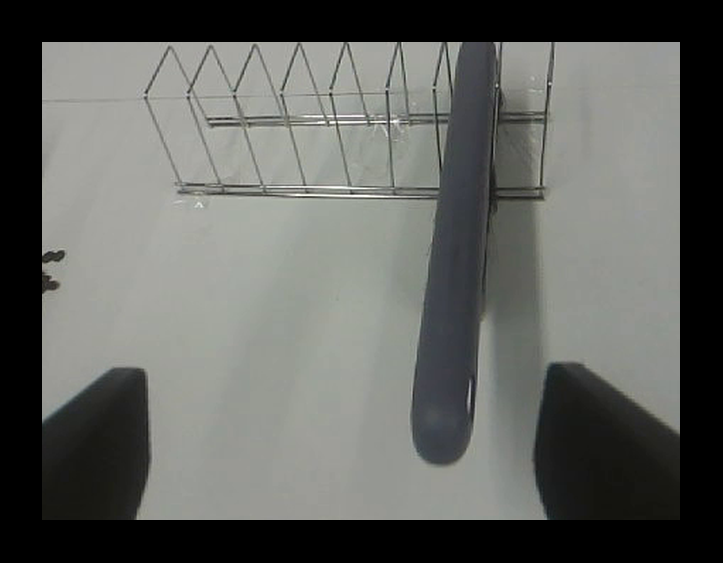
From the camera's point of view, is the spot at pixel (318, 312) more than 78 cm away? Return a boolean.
false

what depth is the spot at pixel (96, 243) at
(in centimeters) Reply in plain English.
The distance between the lens and the spot at pixel (96, 243) is 62.0 cm.

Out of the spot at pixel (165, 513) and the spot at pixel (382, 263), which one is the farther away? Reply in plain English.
Given the spot at pixel (165, 513) and the spot at pixel (382, 263), the farther one from the lens is the spot at pixel (382, 263).

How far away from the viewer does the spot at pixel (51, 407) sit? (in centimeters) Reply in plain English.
The spot at pixel (51, 407) lies at roughly 53.5 cm from the camera.

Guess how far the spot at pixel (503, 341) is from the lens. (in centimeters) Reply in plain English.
The z-distance from the camera to the spot at pixel (503, 341) is 52.1 cm.

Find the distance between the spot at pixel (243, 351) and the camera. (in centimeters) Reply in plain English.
Relative to the camera, the spot at pixel (243, 351) sits at a depth of 54.1 cm.

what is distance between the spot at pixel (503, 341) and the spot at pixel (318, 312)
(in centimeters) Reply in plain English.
The Euclidean distance from the spot at pixel (503, 341) to the spot at pixel (318, 312) measures 12.0 cm.

